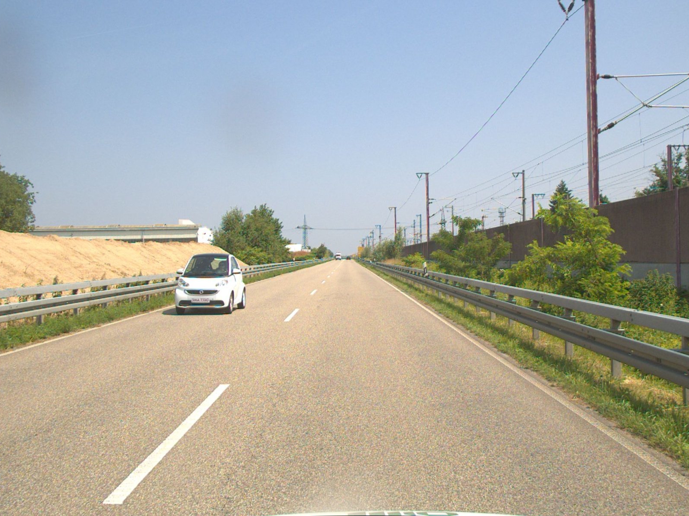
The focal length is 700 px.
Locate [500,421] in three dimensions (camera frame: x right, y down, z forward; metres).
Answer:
(1.45, 1.45, 6.45)

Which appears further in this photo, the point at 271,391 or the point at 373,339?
the point at 373,339

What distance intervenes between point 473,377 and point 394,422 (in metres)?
2.74

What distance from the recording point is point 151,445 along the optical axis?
5.66m

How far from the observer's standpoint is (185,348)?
37.8 feet

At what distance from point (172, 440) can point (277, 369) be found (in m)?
3.64

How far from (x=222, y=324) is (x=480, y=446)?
10623mm

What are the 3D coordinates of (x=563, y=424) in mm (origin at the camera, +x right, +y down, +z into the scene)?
(2044, 1481, 6444)

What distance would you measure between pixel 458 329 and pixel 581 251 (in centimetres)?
517

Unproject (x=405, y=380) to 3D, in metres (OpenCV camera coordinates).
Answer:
(0.76, 1.45, 8.65)

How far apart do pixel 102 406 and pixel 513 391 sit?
4502 millimetres

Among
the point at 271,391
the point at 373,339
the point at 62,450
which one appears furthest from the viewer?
the point at 373,339

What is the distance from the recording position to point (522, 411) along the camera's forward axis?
7033 mm

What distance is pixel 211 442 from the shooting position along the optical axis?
231 inches

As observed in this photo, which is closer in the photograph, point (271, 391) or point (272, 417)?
point (272, 417)

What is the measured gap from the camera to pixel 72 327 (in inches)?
560

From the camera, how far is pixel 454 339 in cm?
1301

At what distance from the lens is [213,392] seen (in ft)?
25.4

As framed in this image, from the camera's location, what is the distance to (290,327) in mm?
14910

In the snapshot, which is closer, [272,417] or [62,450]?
[62,450]

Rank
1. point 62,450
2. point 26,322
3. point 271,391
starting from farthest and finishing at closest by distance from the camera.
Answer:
point 26,322, point 271,391, point 62,450

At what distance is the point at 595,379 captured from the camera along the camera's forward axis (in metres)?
8.25

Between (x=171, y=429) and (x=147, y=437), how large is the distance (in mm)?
312
